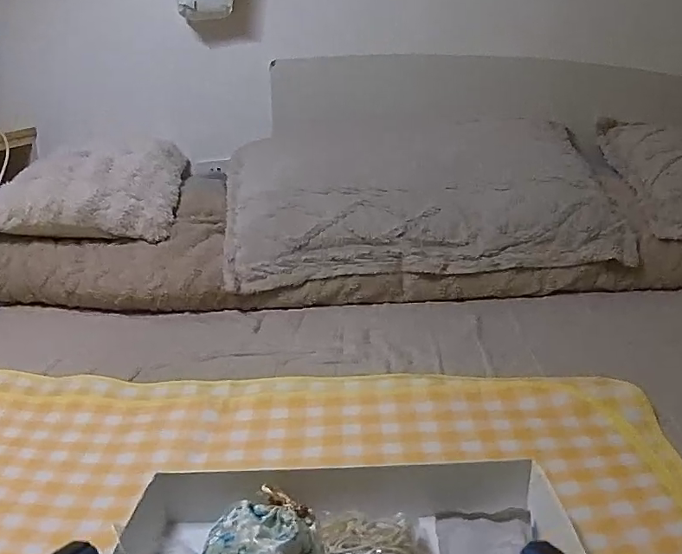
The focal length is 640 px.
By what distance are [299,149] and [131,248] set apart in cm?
37.9

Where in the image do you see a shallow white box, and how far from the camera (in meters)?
(325,492), 0.499 meters

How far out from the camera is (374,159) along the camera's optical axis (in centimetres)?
119.6

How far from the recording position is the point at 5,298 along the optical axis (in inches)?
42.03

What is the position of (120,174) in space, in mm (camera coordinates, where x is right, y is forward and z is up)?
(-402, 1136, 199)

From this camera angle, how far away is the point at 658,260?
1.03 metres

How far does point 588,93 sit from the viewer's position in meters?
1.34

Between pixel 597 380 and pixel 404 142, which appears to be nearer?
pixel 597 380

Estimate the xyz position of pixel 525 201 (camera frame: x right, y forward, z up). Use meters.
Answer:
(0.319, 1.088, 0.138)

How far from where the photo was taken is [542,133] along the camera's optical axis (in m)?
1.26

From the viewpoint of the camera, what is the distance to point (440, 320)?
0.95m

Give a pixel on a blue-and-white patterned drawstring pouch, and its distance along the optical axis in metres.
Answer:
(258, 551), 0.414 metres

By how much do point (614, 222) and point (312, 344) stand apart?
0.58 metres

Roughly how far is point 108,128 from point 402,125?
65.5cm

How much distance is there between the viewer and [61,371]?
81.5cm

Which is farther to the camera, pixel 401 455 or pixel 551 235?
pixel 551 235

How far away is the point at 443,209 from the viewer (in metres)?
1.09

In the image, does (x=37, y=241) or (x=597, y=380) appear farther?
(x=37, y=241)

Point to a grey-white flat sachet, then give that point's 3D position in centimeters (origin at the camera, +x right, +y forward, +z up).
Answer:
(478, 551), at (10.0, 42.3, -19.3)

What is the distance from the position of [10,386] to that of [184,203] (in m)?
0.53
